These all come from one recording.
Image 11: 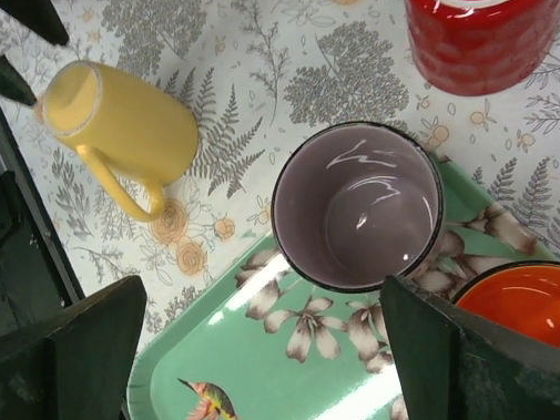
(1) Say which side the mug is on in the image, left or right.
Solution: left
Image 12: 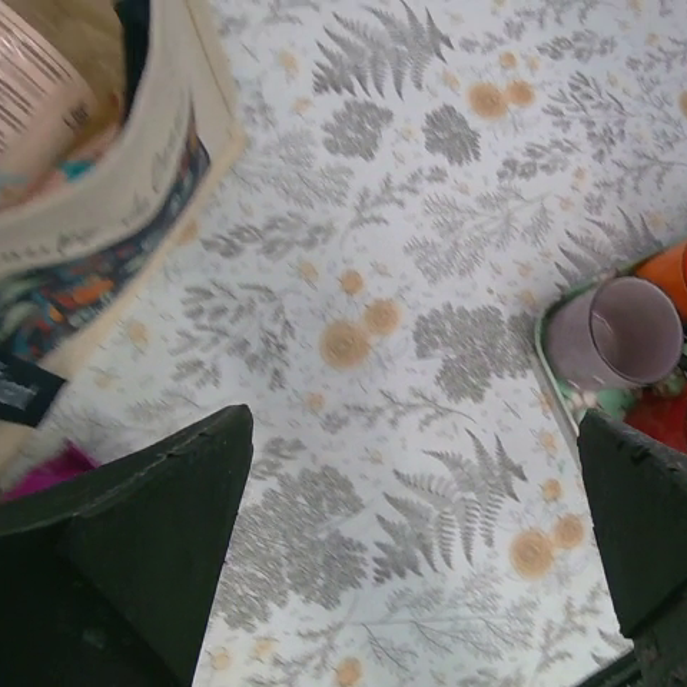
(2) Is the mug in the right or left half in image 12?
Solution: right
